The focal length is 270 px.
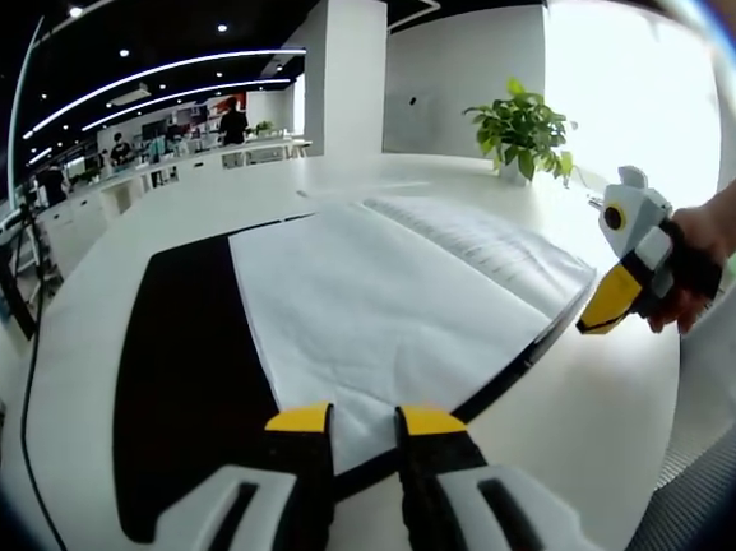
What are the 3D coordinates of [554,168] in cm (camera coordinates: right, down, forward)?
(66.4, -38.5, 73.5)

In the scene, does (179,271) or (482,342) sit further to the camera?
(179,271)

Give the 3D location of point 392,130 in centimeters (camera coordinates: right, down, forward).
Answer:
(34.9, -206.2, 342.4)

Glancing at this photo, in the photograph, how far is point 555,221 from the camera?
433 mm

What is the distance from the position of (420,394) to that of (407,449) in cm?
5.4

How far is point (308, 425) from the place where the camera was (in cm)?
8.5

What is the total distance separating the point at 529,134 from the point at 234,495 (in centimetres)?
93.3

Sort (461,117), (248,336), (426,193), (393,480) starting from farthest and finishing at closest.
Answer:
1. (461,117)
2. (426,193)
3. (248,336)
4. (393,480)

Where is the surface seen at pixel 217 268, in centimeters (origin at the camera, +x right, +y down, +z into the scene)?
(-14.8, -0.8, 23.6)

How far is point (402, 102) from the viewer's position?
3.10 meters

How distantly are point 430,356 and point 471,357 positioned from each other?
0.03m

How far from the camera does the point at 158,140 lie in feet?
11.57

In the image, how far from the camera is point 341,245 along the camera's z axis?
268 millimetres

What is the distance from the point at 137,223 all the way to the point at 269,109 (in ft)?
22.42

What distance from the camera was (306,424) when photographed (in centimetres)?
8.6

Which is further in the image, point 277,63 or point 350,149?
point 277,63

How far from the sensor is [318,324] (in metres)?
0.17

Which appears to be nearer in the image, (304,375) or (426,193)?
(304,375)

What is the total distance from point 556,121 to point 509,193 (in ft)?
1.34

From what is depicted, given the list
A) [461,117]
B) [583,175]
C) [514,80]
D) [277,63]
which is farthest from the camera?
[277,63]

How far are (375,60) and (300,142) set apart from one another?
133.7cm

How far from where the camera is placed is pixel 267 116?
5535mm

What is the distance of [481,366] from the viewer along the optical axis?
0.14 m
